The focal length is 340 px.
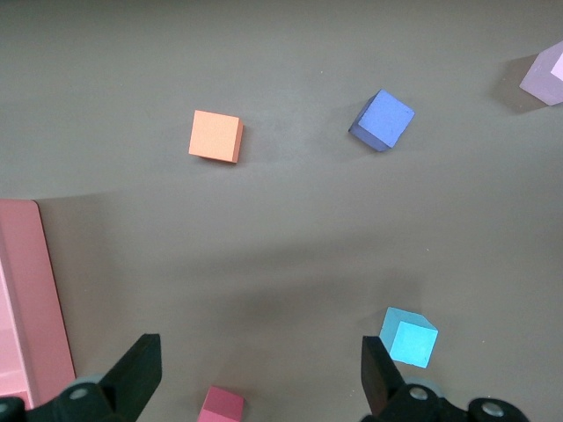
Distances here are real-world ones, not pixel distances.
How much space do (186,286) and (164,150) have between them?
0.213 metres

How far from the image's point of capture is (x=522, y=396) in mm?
575

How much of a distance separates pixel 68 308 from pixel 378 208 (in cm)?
51.6

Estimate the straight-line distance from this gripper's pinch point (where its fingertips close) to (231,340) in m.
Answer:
0.417

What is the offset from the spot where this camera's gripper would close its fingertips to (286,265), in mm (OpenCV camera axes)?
(14, 17, 376)

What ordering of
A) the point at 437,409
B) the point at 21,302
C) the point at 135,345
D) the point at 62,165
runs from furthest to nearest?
the point at 62,165 → the point at 21,302 → the point at 135,345 → the point at 437,409

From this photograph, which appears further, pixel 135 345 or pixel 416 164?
pixel 416 164

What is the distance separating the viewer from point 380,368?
12.0 cm

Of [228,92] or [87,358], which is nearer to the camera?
[228,92]

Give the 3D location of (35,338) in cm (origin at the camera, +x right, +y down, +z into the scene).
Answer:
(-34.1, 16.9, 46.3)

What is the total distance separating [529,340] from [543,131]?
344 millimetres

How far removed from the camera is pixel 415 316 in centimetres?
54.3

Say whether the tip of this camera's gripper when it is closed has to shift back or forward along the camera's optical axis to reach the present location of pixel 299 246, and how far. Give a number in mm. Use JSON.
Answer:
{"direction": "forward", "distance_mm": 373}

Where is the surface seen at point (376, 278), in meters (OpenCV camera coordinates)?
(0.149, 0.102, 0.547)

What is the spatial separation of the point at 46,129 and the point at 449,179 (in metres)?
0.623

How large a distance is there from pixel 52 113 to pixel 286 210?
38.0 cm

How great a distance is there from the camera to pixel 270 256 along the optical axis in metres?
0.538

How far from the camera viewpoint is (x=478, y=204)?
1.769ft

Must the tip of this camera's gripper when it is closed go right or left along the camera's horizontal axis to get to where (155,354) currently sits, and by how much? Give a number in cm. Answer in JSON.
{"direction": "left", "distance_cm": 4.5}

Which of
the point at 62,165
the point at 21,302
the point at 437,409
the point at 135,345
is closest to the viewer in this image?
the point at 437,409

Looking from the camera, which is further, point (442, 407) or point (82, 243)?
point (82, 243)

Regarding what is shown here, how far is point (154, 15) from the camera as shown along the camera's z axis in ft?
1.630

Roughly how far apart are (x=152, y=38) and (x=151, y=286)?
376 millimetres

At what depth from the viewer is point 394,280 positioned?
0.548m

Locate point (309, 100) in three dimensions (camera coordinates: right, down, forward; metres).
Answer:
(0.038, -0.173, 0.515)

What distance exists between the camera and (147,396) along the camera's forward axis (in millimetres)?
134

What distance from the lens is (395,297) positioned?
21.69 inches
